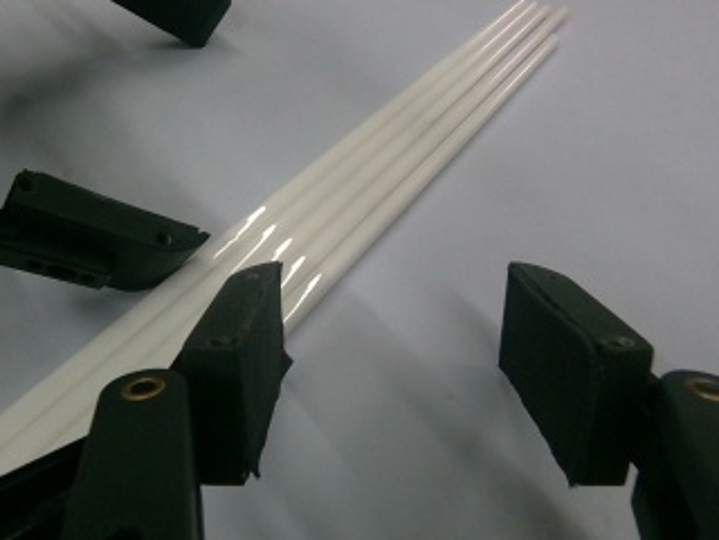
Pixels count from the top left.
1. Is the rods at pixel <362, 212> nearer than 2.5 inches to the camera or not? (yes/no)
no
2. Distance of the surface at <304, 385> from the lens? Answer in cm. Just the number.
11.0
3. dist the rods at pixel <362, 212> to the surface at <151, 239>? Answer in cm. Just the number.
5.3
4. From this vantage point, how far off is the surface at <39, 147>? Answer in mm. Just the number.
152
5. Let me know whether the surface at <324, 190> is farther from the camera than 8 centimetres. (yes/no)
yes
